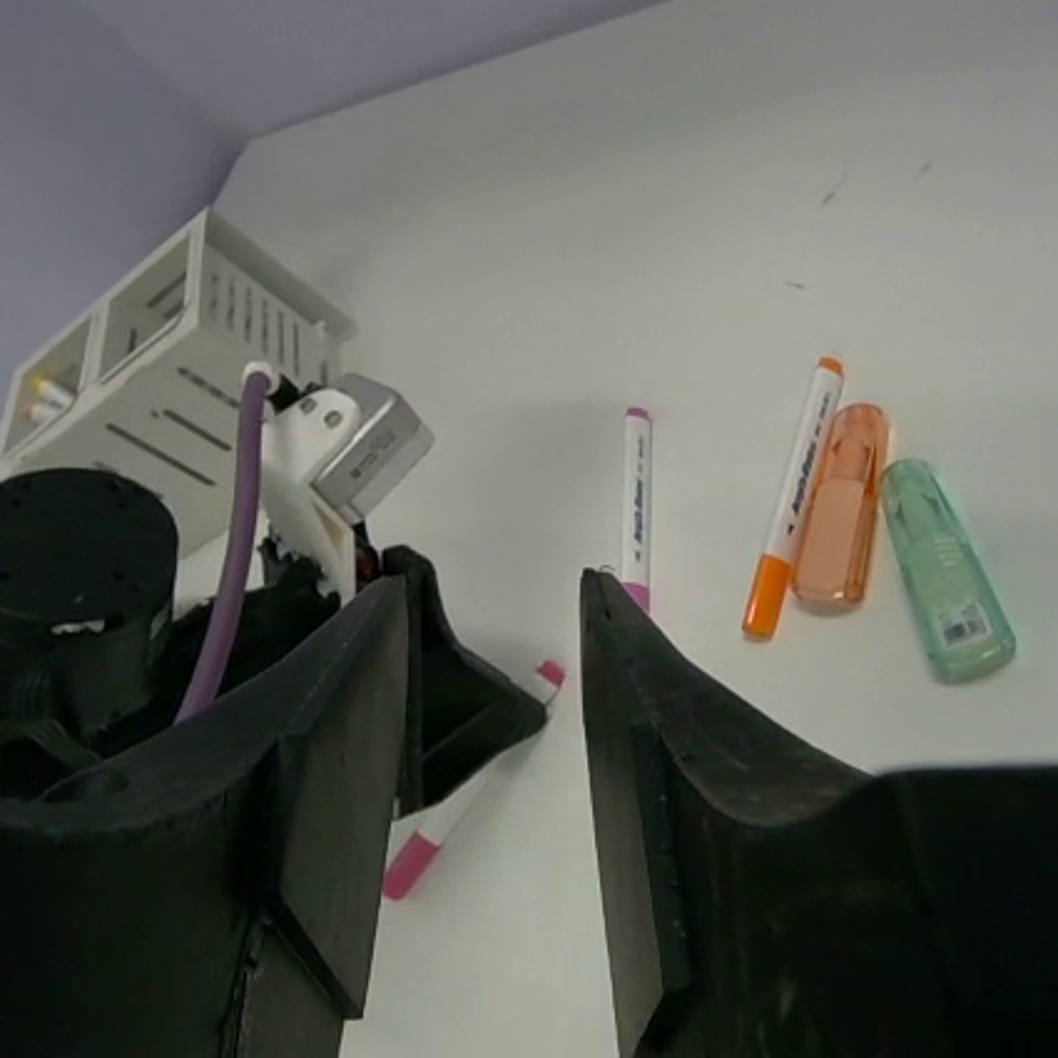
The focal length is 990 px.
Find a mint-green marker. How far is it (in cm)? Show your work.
Position in the image: (947, 568)
Endpoints: (896, 460), (983, 677)
Span in the image = sqrt((983 - 896)^2 + (677 - 460)^2) = 234 px
Real span: about 8.4 cm
Depth = focal length * real span / span in the image = 990 * 8.4 / 234 = 35.5 cm
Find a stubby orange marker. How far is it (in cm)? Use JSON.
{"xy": [850, 511], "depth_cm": 36.3}
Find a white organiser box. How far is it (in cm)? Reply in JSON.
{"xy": [200, 349], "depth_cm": 53.2}
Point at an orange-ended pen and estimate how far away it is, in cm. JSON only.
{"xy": [792, 491], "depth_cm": 39.1}
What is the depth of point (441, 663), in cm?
36.5
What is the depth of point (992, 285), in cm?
38.9
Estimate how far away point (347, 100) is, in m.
0.862
